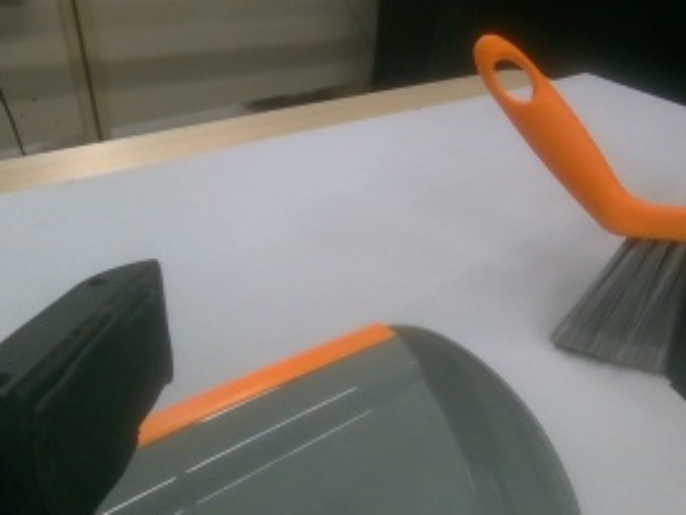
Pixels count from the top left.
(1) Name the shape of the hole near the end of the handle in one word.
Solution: Oval
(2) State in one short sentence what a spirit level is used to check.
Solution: A spirit level checks whether a surface is horizontal or vertical.
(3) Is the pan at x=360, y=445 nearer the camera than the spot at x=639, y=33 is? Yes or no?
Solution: Yes
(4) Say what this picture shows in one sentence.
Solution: A grey dustpan with an orange edge and a hand brush with an orange handle are on a pale tabletop, with black gripper fingers at the edges of the view.
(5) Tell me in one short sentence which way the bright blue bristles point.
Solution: The bristles are grey, not bright blue, and they point downward.
